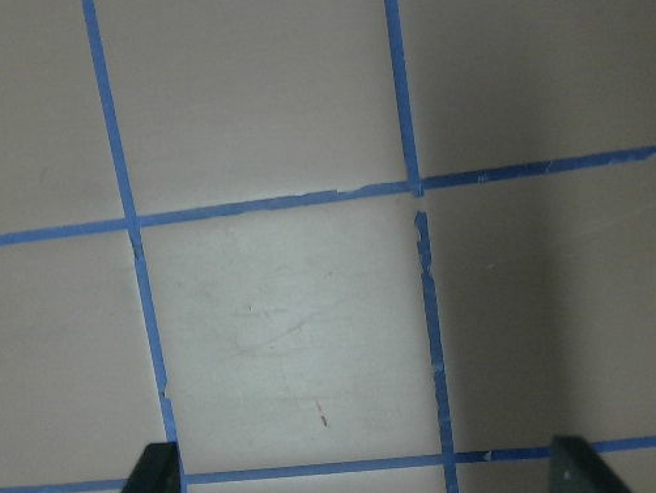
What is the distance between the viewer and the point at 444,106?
1.559ft

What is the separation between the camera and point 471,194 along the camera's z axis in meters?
0.486

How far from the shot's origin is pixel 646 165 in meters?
0.472

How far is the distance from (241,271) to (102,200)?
5.21 inches

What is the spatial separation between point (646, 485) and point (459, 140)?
0.331 meters

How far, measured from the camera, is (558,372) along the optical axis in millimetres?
507

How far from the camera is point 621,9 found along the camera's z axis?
453 millimetres

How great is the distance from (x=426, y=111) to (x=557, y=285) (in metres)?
0.175

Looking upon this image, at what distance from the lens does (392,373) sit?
518mm

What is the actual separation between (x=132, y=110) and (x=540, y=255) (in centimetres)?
35.2

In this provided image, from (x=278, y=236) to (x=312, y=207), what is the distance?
0.123 ft

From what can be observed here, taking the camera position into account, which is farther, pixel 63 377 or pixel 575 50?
pixel 63 377

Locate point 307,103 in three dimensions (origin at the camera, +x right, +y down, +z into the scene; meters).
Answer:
(-0.016, -0.114, 0.482)

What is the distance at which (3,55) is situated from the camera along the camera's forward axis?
49.4 cm

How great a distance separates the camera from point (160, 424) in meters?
0.543

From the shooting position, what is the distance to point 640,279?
1.602 feet

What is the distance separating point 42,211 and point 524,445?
0.457 m

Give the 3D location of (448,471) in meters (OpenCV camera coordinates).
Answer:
(0.104, 0.194, 0.529)

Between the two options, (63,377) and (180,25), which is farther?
(63,377)

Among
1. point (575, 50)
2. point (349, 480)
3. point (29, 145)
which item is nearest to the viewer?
point (575, 50)

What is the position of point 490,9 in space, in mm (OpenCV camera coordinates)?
(123, -180, 460)

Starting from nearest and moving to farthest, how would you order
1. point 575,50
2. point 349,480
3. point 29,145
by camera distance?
1. point 575,50
2. point 29,145
3. point 349,480

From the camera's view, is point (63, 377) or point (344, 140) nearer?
point (344, 140)
